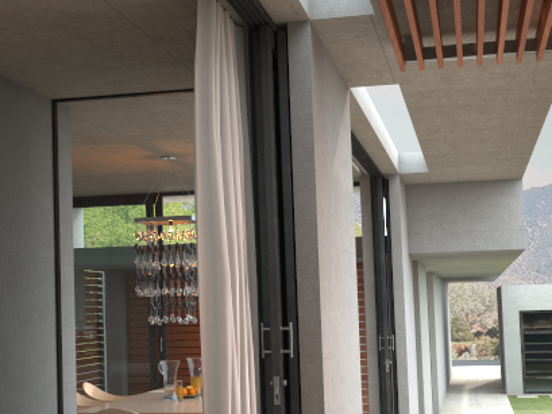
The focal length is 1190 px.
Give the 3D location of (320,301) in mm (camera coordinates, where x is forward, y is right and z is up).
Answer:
(6589, 238, -516)

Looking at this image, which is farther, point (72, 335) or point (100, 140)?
point (100, 140)

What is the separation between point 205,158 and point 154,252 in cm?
648

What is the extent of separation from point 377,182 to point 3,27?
866cm

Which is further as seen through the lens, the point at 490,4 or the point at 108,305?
the point at 108,305

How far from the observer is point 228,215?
20.2 ft

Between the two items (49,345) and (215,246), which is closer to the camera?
(215,246)

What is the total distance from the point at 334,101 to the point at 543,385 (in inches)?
977

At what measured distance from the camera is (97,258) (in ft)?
53.1

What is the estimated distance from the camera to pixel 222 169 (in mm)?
6073

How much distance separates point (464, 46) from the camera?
23.6 ft

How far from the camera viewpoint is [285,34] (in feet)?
22.1

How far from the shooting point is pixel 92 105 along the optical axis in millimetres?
9138

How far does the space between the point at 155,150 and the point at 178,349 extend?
27.5ft

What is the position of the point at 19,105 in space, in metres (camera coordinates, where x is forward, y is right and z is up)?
(8.12, -1.77, 0.70)

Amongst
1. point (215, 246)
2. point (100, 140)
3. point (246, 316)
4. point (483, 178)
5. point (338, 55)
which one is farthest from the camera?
point (483, 178)

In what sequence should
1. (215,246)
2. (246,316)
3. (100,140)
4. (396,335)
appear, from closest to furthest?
(215,246) → (246,316) → (100,140) → (396,335)

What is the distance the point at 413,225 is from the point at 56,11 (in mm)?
10463

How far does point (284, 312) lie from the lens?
676 centimetres

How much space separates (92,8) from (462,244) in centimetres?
1052

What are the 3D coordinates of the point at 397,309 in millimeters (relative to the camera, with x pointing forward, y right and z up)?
(14712, 1454, -1243)

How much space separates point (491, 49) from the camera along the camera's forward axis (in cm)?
715

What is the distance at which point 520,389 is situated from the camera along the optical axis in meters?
31.1
